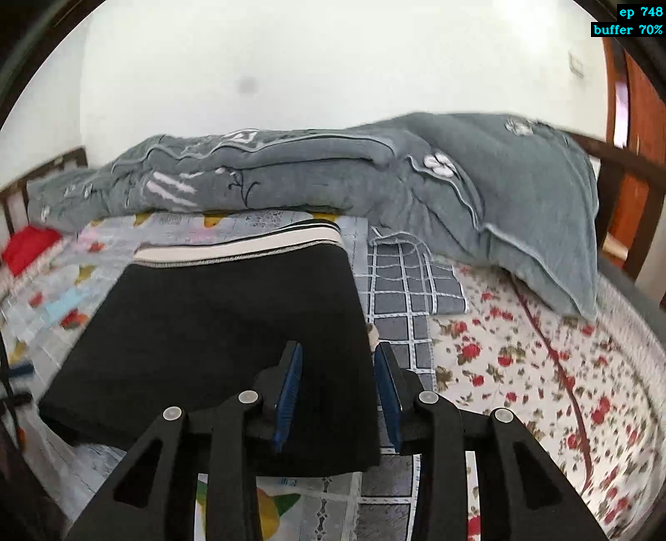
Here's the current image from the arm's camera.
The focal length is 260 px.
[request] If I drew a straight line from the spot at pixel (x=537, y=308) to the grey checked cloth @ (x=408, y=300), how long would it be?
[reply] Just about 21.5cm.
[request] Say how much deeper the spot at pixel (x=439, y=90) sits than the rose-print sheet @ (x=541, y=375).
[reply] Roughly 35.4cm.
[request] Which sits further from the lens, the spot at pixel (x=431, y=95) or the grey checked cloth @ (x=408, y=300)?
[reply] The spot at pixel (x=431, y=95) is the more distant one.
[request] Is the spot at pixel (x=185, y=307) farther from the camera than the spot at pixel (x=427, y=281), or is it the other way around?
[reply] The spot at pixel (x=427, y=281), I'd say.
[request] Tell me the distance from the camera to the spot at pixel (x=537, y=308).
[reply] Roughly 29.7cm from the viewpoint.
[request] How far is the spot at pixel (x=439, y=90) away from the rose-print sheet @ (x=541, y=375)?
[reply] About 75.7cm.
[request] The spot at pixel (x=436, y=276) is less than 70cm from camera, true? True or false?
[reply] True
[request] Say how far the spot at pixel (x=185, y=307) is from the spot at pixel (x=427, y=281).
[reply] They're about 28.7cm apart.
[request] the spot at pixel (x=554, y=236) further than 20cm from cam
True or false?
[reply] True
